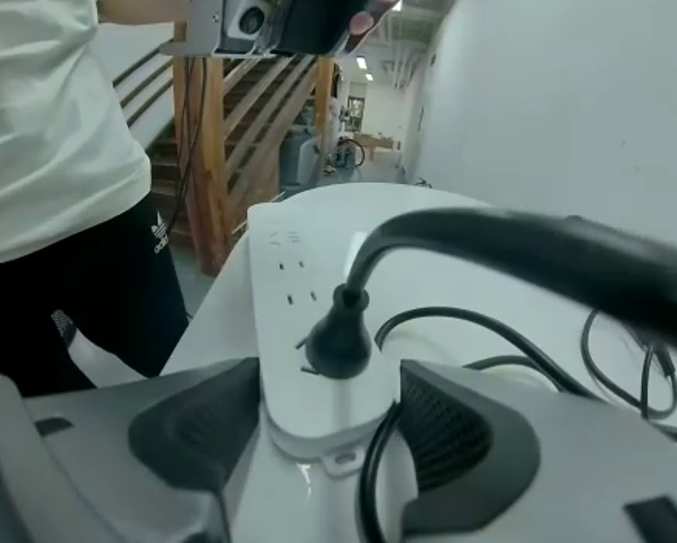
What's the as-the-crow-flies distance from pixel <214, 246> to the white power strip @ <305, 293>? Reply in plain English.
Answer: Between pixel <214, 246> and the white power strip @ <305, 293>, the distance is 1201 millimeters.
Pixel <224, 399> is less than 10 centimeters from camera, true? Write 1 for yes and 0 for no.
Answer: 1
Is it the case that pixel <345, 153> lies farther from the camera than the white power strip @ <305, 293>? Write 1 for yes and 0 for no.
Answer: 1
